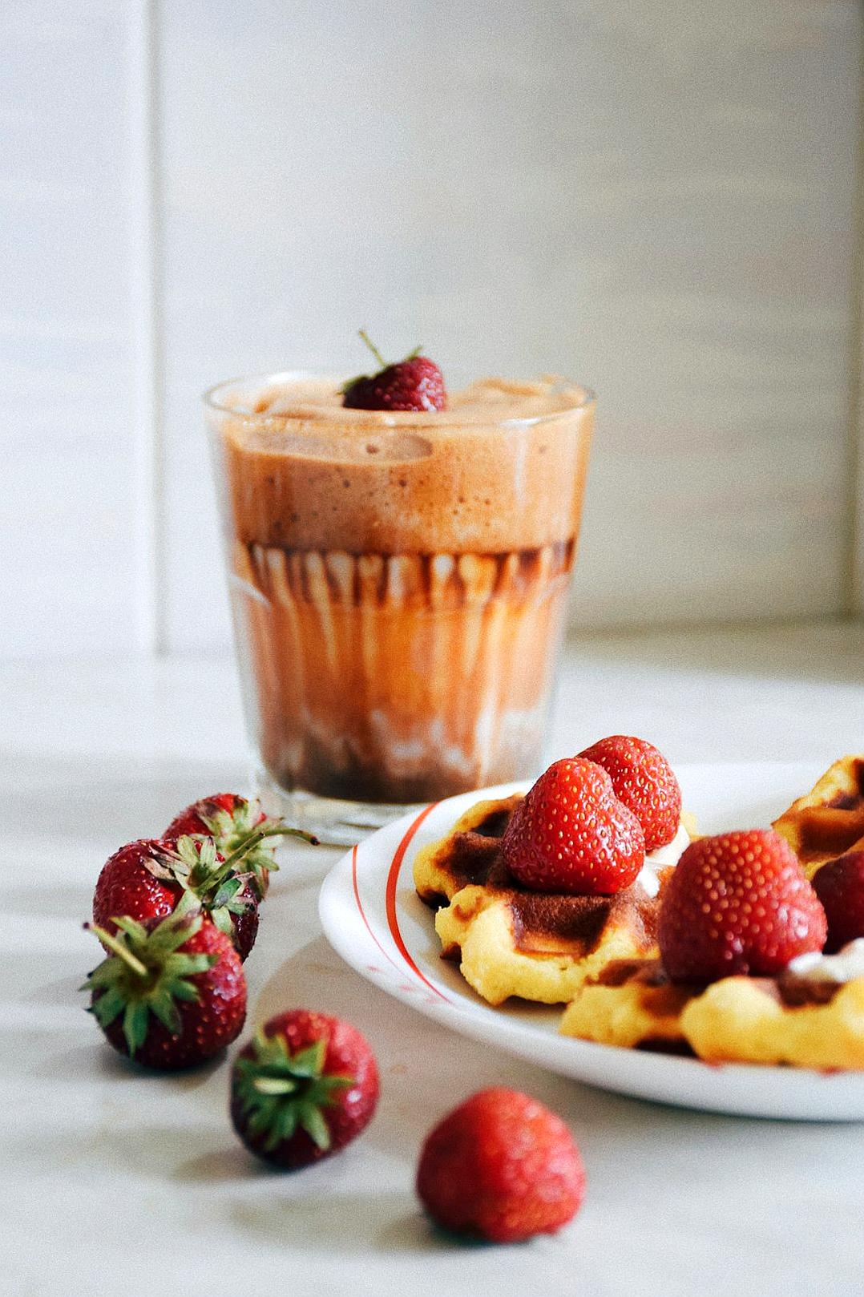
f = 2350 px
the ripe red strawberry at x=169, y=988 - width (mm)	27
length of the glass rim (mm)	85
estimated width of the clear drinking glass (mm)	76
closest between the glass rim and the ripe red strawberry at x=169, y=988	ripe red strawberry
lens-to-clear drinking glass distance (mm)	517
